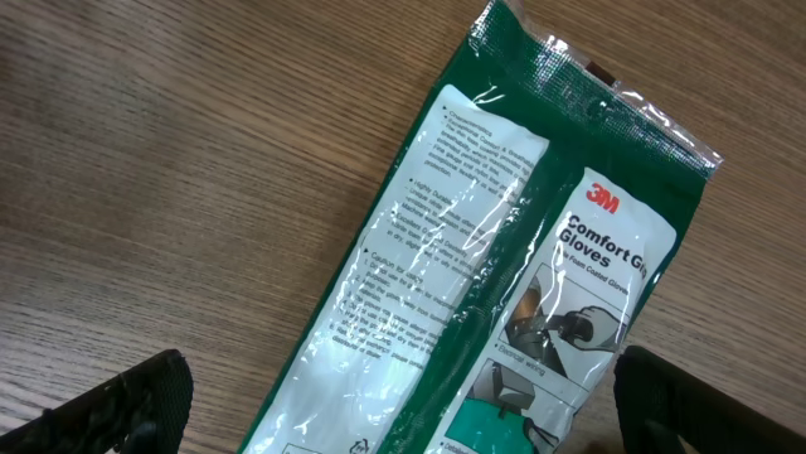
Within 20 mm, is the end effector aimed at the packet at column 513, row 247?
no

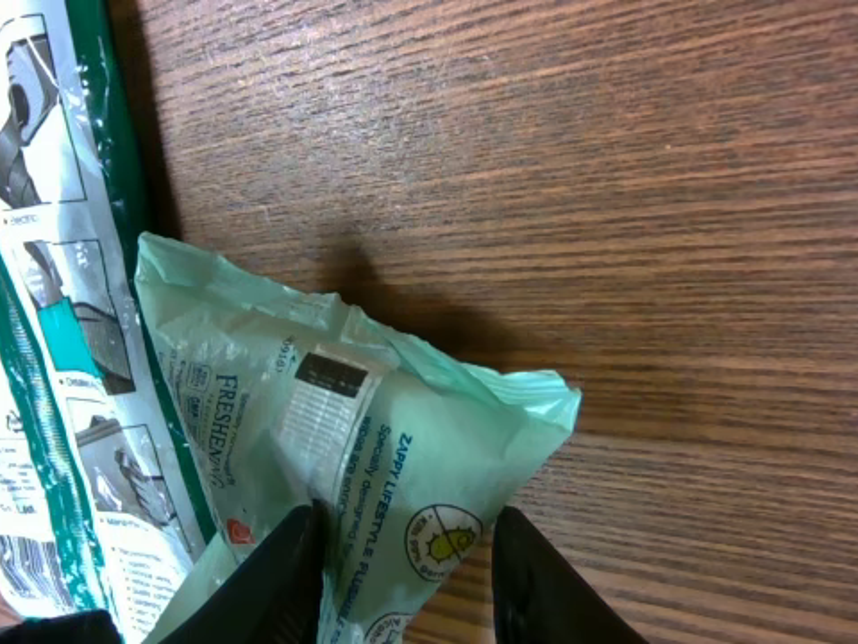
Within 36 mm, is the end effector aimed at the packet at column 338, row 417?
yes

